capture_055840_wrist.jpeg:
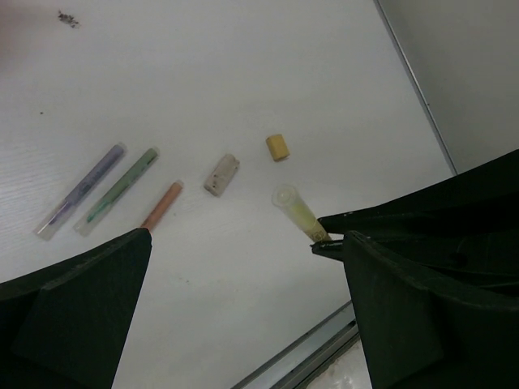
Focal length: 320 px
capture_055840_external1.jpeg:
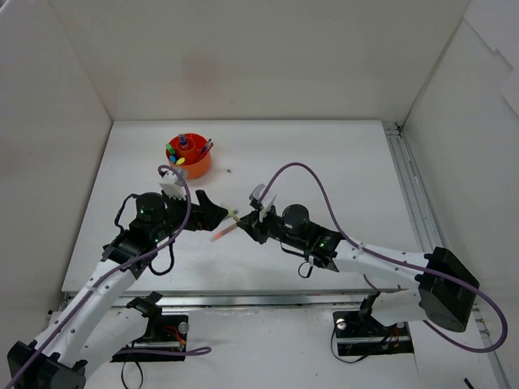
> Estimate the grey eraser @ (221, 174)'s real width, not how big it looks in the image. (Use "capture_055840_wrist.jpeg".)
24 mm.
